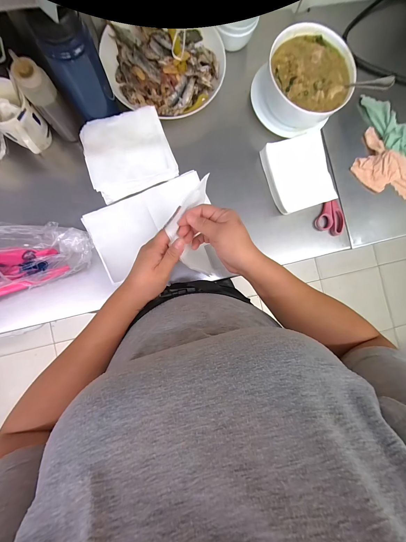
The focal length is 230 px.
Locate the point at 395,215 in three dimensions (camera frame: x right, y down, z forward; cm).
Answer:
(46.2, -13.4, 54.4)

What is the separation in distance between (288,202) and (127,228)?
34.9 centimetres

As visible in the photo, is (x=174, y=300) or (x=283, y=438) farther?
(x=174, y=300)

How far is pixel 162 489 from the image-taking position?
134mm

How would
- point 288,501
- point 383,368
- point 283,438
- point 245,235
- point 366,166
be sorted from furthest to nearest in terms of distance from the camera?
1. point 366,166
2. point 245,235
3. point 383,368
4. point 283,438
5. point 288,501

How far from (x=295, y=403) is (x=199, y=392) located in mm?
68

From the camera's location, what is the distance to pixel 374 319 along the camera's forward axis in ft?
4.751

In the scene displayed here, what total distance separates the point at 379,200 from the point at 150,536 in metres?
0.688

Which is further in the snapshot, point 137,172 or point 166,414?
point 137,172

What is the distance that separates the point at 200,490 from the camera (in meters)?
0.132

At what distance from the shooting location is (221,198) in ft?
1.713

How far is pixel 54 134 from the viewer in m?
0.485

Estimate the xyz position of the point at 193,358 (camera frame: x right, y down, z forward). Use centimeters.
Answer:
(-0.8, 7.5, 19.5)

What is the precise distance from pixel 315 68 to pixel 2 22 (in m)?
0.586

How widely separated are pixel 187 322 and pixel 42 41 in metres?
0.439

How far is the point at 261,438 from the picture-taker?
0.145 m

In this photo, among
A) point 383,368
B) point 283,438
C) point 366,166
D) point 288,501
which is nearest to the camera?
point 288,501

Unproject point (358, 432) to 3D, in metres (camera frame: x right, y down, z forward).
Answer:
(0.101, 0.105, 0.147)

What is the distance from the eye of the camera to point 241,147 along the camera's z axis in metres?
0.527

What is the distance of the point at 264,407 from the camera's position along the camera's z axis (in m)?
0.157

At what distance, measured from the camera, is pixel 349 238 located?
537 mm

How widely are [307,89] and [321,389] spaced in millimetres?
557

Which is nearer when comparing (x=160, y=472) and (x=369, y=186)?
(x=160, y=472)
